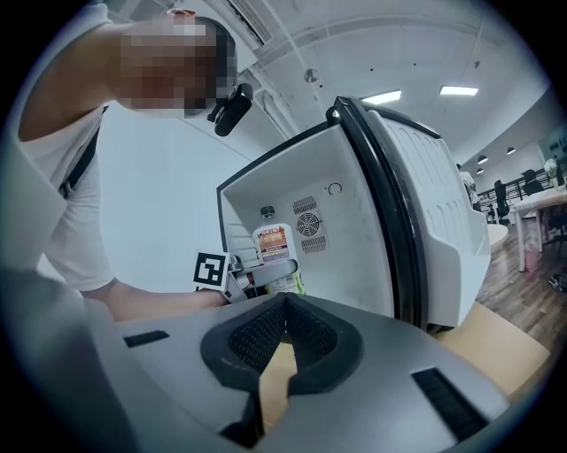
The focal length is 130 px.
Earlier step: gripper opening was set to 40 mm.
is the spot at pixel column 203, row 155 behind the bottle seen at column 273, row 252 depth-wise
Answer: yes
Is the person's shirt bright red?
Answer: No, the person's shirt is white.
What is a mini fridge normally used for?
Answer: Keeping food and drinks cold
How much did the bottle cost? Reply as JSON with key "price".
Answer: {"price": "can't tell from the photo"}
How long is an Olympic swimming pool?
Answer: An Olympic swimming pool is 50 metres long.
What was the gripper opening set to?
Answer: 40 mm
